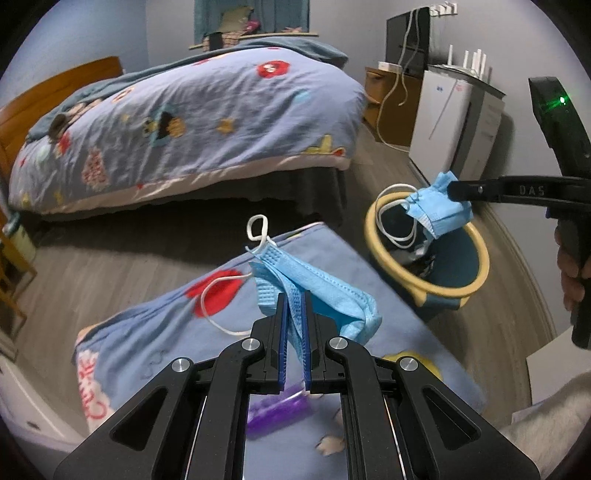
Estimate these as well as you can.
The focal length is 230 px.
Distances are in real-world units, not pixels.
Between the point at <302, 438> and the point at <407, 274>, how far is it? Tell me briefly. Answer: Estimated: 26.0 cm.
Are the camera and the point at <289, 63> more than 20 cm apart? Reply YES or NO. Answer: YES.
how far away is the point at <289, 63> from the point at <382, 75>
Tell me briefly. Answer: About 100.8 cm, straight-line.
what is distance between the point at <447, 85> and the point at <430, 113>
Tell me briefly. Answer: Around 19.4 cm.
